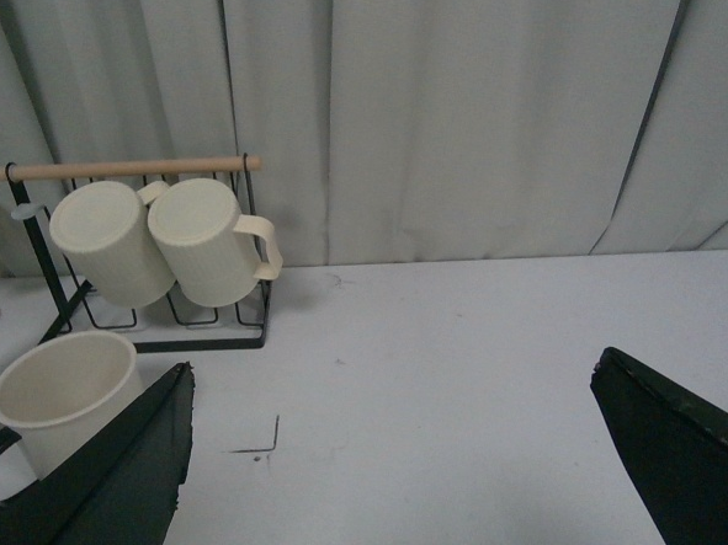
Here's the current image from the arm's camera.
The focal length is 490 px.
fingertip plane to the cup at (198, 225) (inches) = 10.9
the cup at (198, 225) left/right of gripper = left
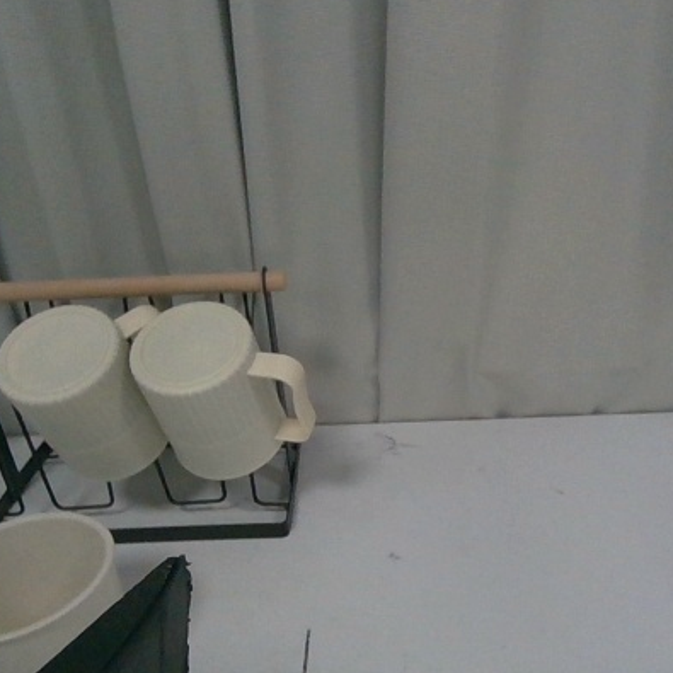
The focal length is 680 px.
fingertip plane to the cup at (63, 362) (inches) = 11.1
the cup at (63, 362) left/right of gripper = left
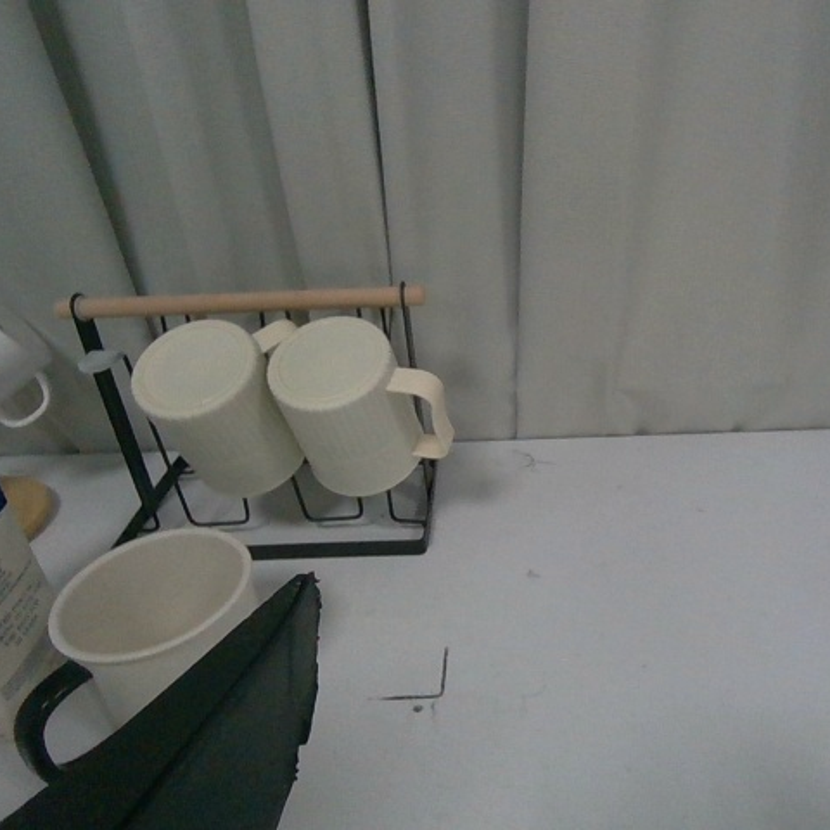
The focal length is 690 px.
fingertip plane to the milk (inches) = 6.5
the cup at (339, 388) left/right of gripper = left
